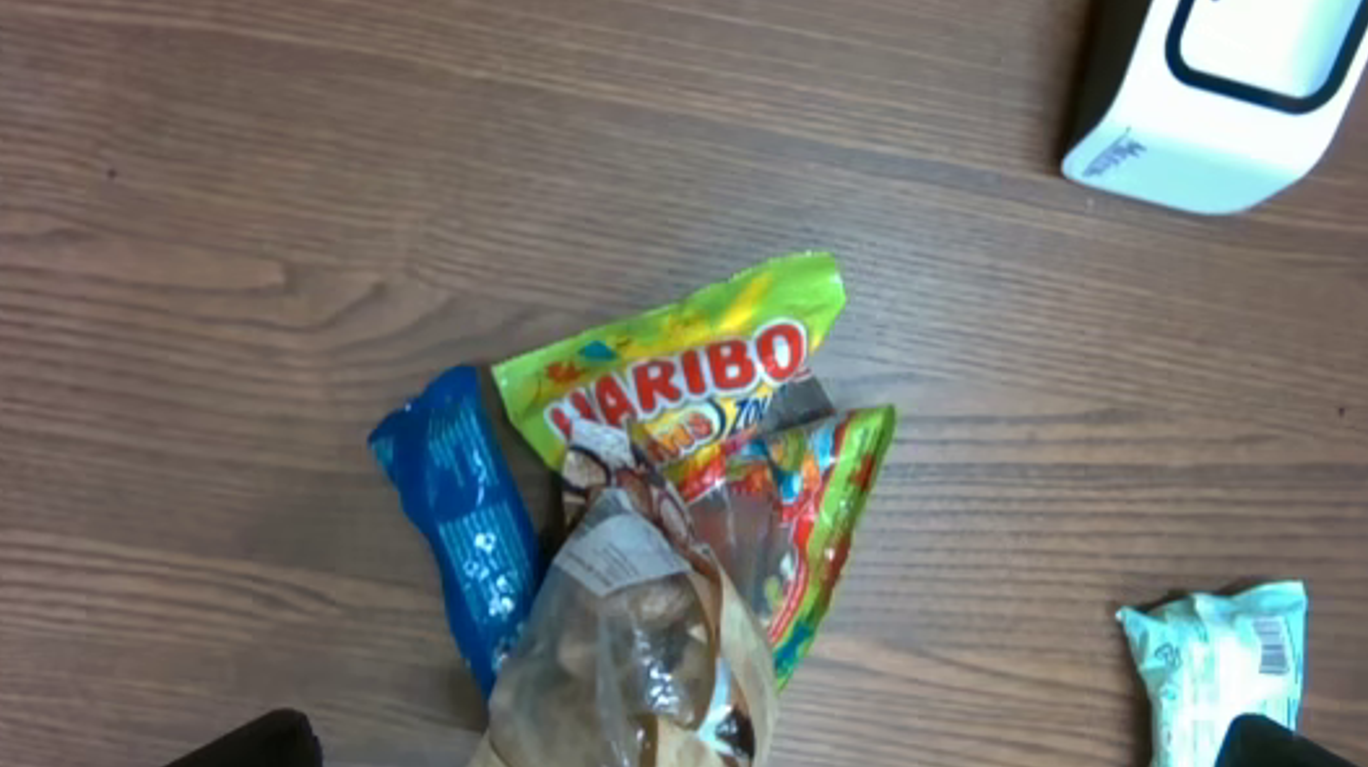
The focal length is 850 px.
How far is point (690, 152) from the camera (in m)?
0.357
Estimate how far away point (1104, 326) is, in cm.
38.1
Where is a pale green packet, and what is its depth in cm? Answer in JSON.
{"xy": [1215, 646], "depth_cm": 36.2}
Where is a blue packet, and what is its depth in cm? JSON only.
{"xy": [430, 438], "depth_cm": 30.2}
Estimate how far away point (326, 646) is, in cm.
35.0
